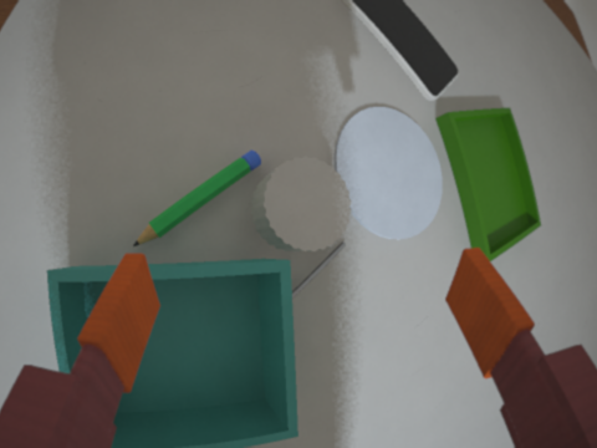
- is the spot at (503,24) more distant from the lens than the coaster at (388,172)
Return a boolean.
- true
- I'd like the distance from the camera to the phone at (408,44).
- 25.1 cm
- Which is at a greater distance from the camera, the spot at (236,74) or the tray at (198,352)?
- the spot at (236,74)
